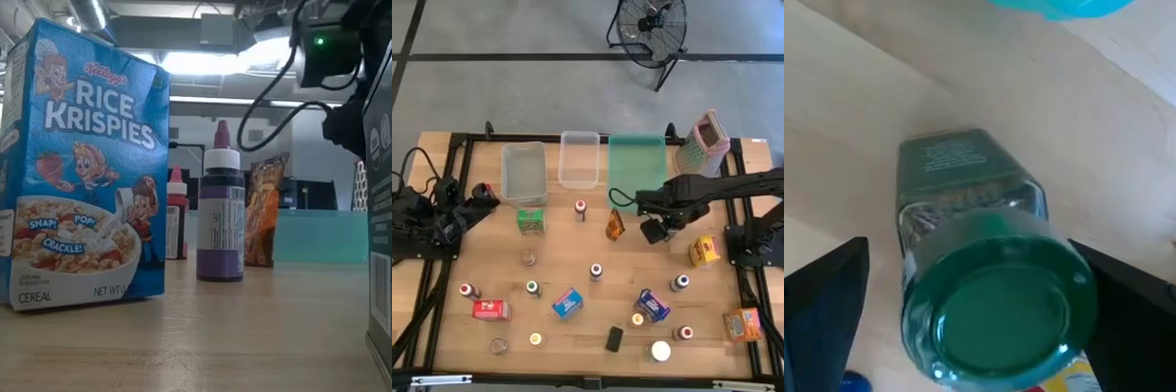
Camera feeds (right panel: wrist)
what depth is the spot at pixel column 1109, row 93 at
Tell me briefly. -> I'd estimate 179mm.
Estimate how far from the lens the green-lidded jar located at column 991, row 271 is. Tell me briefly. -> 73mm.
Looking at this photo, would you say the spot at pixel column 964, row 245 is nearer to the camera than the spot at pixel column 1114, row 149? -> yes
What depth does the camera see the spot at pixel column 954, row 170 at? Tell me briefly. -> It's roughly 114mm from the lens.
